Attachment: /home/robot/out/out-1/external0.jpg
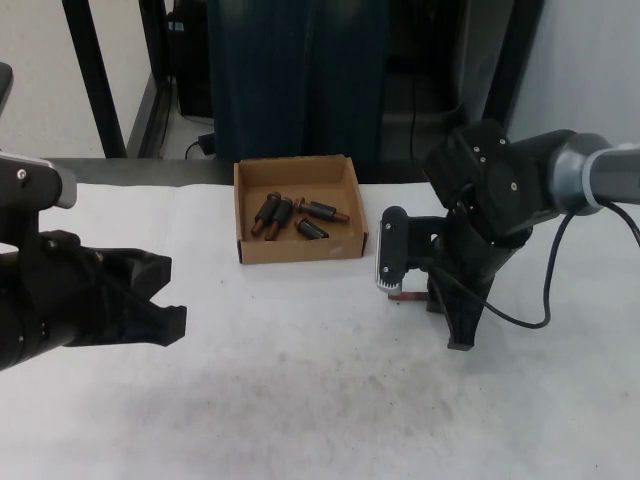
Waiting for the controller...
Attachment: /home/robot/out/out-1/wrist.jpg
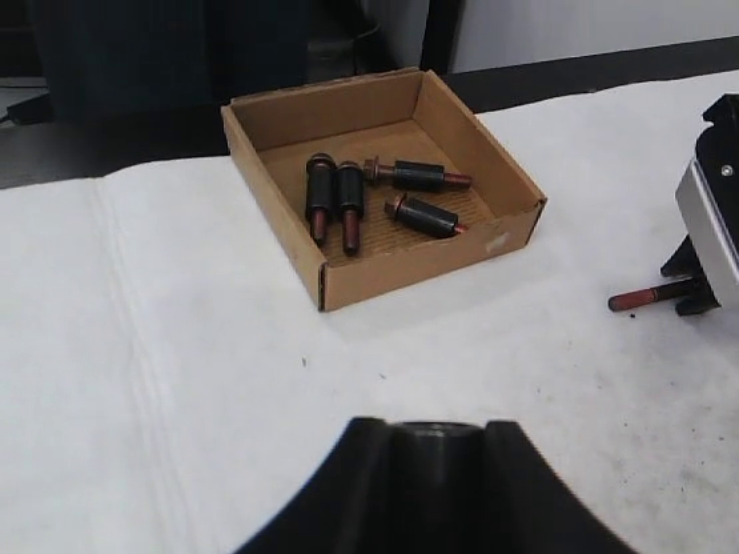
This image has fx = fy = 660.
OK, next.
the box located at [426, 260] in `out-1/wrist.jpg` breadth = 16 centimeters.
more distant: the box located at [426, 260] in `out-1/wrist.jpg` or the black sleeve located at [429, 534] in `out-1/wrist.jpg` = The box.
